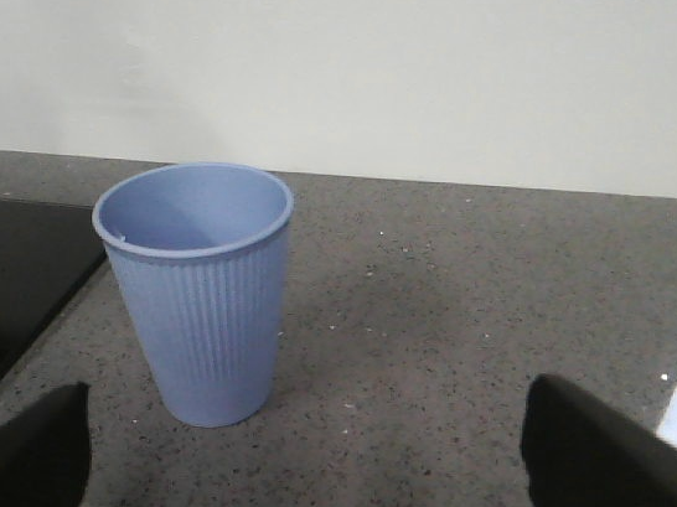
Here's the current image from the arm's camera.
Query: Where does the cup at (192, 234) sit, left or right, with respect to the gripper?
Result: left
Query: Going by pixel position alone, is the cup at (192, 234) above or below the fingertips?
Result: In the image, the cup at (192, 234) is above the fingertips.
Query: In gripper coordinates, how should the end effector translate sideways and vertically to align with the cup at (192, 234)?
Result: Shift 56 mm to the left and 21 mm down.
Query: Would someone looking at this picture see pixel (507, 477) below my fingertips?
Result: Yes.
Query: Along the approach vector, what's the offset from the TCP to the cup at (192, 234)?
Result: Still 181 mm.
